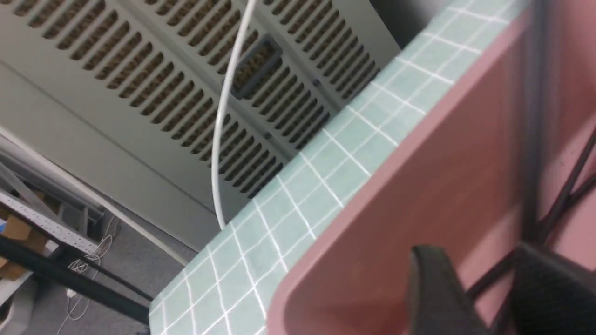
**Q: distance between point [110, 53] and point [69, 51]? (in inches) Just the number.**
1.6

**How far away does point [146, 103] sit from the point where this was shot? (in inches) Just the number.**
20.1

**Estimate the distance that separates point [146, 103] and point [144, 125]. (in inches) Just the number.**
1.1

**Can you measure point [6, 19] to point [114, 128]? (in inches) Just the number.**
6.0

